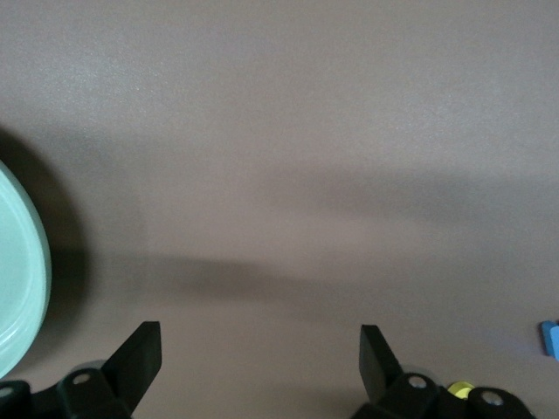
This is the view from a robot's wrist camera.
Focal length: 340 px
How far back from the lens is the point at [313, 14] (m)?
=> Roughly 0.204 m.
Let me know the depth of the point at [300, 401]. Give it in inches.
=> Roughly 10.3 in.
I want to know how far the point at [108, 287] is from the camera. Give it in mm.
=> Roughly 235 mm.
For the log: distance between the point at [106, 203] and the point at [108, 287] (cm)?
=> Roughly 6.0 cm.
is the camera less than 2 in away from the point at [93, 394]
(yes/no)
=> No.
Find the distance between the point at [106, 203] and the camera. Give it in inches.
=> Roughly 8.8 in.
